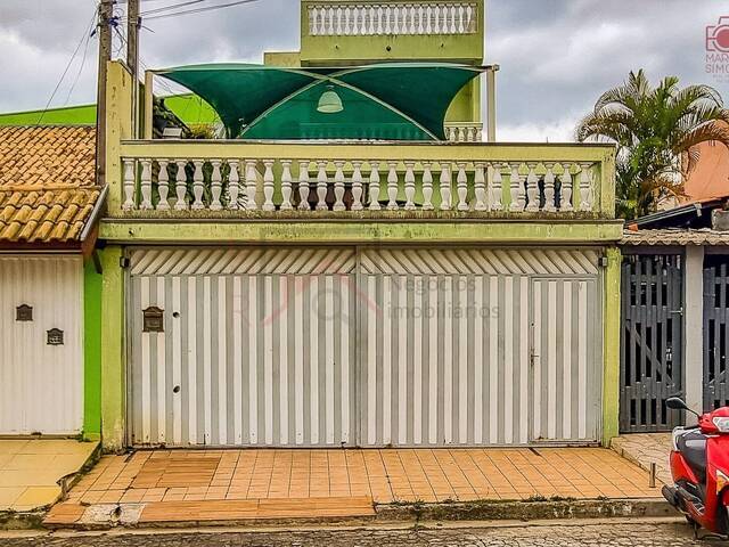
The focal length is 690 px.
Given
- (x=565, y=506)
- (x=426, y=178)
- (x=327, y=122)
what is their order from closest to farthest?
(x=565, y=506) → (x=426, y=178) → (x=327, y=122)

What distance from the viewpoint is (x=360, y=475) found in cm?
689

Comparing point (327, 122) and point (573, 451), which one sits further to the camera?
point (327, 122)

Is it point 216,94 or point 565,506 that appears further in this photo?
point 216,94

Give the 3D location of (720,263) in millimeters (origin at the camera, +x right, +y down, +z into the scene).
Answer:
(4347, -118, 8375)

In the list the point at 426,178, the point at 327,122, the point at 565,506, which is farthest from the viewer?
the point at 327,122

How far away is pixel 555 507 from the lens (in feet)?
20.2

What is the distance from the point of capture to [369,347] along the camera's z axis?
25.8 feet

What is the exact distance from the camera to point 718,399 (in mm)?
8281

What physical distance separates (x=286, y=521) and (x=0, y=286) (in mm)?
4394

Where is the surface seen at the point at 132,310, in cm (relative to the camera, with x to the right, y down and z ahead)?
(-262, 42, 775)

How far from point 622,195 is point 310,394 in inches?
346

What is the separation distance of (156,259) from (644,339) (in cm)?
576

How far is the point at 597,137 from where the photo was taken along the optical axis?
13.6m

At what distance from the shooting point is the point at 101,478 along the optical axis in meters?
6.83

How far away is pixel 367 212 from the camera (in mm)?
7641

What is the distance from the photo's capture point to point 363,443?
7832mm

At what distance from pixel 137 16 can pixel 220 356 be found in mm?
4917

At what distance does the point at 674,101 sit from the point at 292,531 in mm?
11396

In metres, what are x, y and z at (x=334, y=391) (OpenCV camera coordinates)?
(-0.34, 1.35, 7.84)

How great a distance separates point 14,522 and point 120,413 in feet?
6.38

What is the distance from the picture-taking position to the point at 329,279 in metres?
7.86
